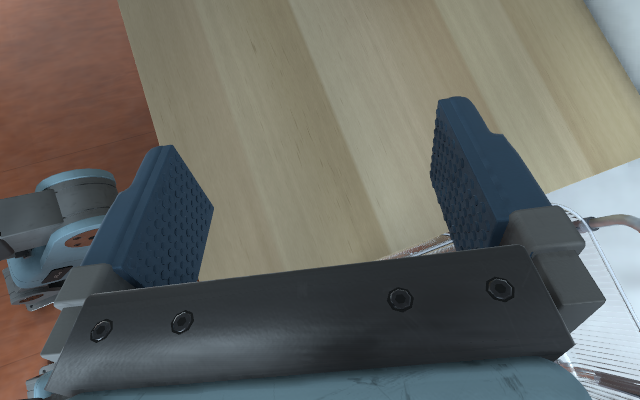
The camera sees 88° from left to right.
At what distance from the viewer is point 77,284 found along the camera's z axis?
84mm

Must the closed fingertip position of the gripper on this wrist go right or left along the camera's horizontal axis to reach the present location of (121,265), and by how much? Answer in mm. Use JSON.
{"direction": "left", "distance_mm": 49}

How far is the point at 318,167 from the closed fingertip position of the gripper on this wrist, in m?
0.269

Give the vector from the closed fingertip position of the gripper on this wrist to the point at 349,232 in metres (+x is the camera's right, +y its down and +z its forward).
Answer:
(0.038, 0.053, 0.255)

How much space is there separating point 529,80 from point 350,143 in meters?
0.282

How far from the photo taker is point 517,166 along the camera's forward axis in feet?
0.280

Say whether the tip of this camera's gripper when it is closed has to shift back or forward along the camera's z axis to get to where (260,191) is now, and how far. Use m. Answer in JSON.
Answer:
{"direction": "forward", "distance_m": 0.253}

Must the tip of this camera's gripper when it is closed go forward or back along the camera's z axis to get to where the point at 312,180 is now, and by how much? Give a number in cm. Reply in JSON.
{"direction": "forward", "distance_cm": 26.4}

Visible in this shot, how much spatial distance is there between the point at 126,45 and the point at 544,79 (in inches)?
51.93

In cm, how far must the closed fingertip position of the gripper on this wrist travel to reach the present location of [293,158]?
27.1

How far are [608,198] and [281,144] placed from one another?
22.92 inches

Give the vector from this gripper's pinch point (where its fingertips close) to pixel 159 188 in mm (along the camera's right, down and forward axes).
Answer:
(-49, 12, -21)

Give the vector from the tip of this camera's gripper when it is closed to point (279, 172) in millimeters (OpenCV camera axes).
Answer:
(-44, -17, 261)

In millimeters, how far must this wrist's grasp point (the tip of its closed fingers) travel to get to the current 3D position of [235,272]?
263

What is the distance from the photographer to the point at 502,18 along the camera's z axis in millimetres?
487

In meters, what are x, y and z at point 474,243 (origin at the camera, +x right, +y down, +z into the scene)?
(0.044, 0.012, 0.095)

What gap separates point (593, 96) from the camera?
474 mm

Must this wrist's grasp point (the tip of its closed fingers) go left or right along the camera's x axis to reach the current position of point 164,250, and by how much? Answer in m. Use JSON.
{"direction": "left", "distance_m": 0.047}

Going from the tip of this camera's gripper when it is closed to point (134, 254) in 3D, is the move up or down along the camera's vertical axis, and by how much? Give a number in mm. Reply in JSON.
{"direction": "down", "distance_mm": 31}

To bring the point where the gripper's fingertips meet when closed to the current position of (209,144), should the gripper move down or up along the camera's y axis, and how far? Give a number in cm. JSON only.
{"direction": "up", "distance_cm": 5.0}
